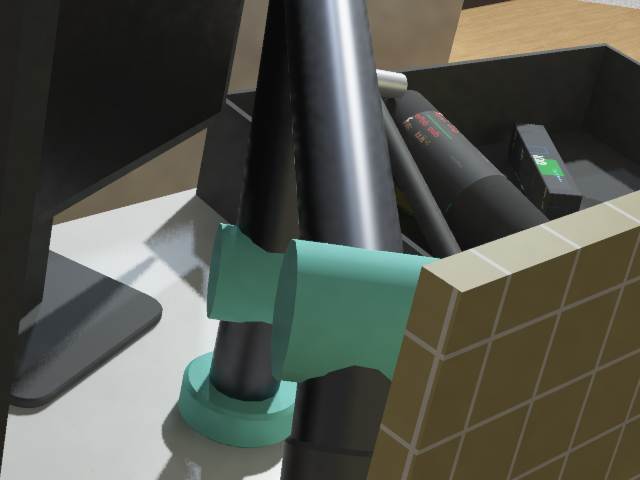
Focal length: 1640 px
As the crow flies, the spot at pixel x=452, y=133 to the box at x=542, y=172 is 0.17 m.
The box at x=542, y=172 has a depth from the camera of 1.84 m.
The camera sees the spot at pixel x=20, y=385 at a depth of 1.37 m.
In camera coordinates, the spot at pixel x=298, y=398 has a depth of 0.91 m.
The Euclidean distance from the spot at pixel x=298, y=398 to the spot at pixel x=20, y=385 measures 0.52 m.
Relative to the camera, the spot at pixel x=452, y=133 sits at a depth of 1.72 m.
Of the spot at pixel x=629, y=81 and the spot at pixel x=224, y=103, the one sitting further away is the spot at pixel x=629, y=81.
